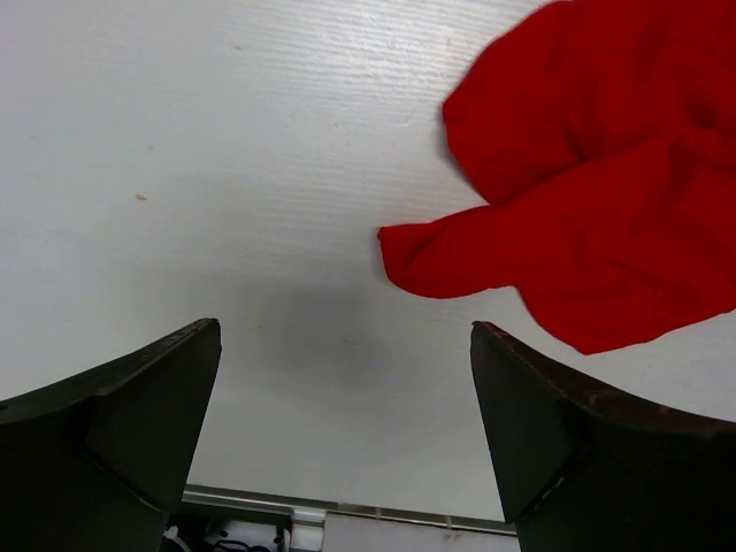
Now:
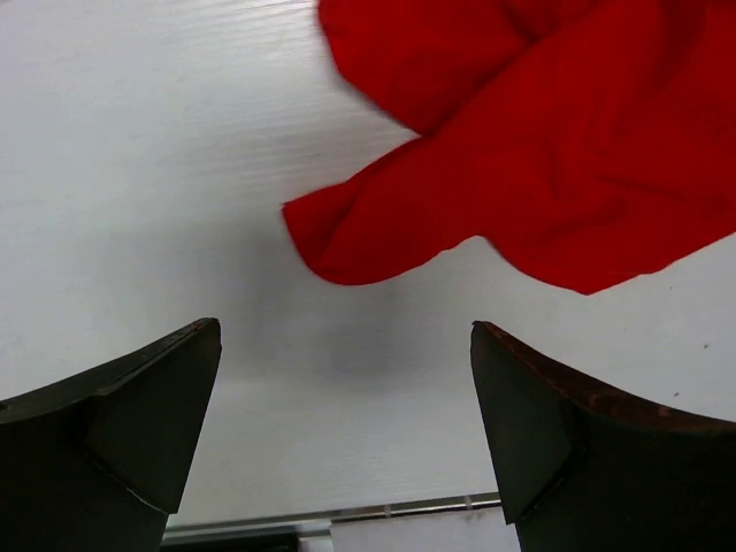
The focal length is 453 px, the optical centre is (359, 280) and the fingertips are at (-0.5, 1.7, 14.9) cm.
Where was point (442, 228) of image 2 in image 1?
[491, 273]
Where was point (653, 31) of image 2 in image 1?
[662, 173]
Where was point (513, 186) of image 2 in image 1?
[548, 254]
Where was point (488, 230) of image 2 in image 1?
[522, 283]
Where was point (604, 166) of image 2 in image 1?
[616, 254]
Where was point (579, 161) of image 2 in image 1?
[599, 247]
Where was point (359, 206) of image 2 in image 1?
[438, 242]
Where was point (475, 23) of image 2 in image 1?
[546, 139]
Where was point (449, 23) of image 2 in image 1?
[529, 135]
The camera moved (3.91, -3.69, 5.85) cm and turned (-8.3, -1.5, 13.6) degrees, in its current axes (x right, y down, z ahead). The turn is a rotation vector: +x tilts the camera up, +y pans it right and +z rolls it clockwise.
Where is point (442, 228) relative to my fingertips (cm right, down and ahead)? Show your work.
Match in image 1: (491, 273)
Lens distortion: small
Without the rotation = (491, 273) rotated by (8.3, 1.5, -13.6) degrees = (493, 174)
Shift in y = 174 - 228 = -54 px
Pixels from centre = 174 - 280 = -106 px
Depth = (focal length × move down - pixels from centre × move ahead) / shift = (453 × (-3.69) - (-106) × 5.85) / (-54) = (-1671.57 - (-620.1)) / (-54) = -1051.47 / (-54) = 19.5 cm
Right of the camera = (x - centre x) × depth / focal length = (442 - 359) × 19.5 / 453 = 3.6 cm
Down from the camera = (y - centre y) × depth / focal length = (228 - 280) × 19.5 / 453 = -2.2 cm
From the fingertips = (right, down, depth) - fingertips = (3.6, -2.2, 19.5) - (-0.5, 1.7, 14.9) = (4.1, -3.9, 4.6) cm
Would closing now pinch that exact spot? no
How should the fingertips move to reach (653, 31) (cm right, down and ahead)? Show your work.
Match in image 1: (662, 173)
Lens distortion: small
Without the rotation = (662, 173) rotated by (8.3, 1.5, -13.6) degrees = (653, 22)
Shift in y = 22 - 31 = -9 px, too small to triangulate
Estimated depth ≈ 15.6 cm
Right of the camera ≈ 10.3 cm
Down from the camera ≈ -8.7 cm
From the fingertips = (right, down, depth) - fingertips = (10.3, -8.7, 15.6) - (-0.5, 1.7, 14.9) = (10.8, -10.4, 0.7) cm
Would closing now pinch that exact spot? no
